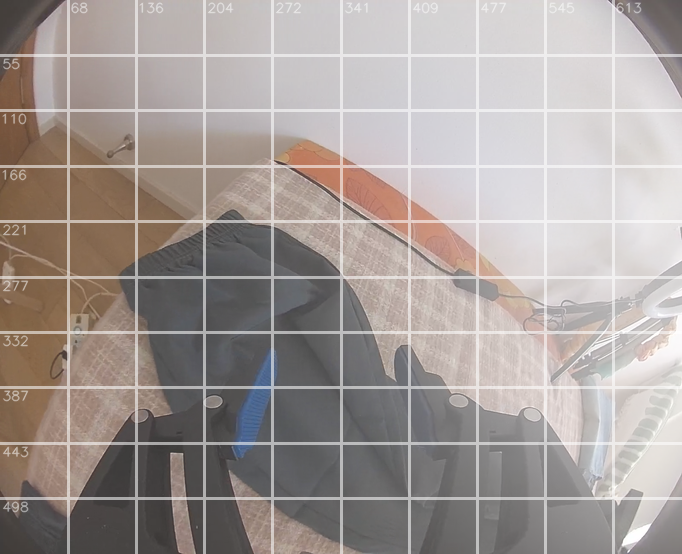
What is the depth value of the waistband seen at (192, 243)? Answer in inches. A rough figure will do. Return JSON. {"answer_in": 6}
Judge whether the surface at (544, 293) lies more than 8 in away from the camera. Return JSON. {"answer": true}
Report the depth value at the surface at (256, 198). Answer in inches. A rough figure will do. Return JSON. {"answer_in": 9}
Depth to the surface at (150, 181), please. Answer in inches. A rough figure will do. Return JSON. {"answer_in": 20}
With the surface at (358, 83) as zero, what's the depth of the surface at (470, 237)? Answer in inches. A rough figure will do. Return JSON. {"answer_in": 4}
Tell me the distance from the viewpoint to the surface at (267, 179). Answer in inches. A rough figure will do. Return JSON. {"answer_in": 10}
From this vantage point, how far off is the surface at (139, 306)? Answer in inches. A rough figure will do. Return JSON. {"answer_in": 5}
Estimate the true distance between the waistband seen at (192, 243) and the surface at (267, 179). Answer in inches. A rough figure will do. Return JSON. {"answer_in": 5}
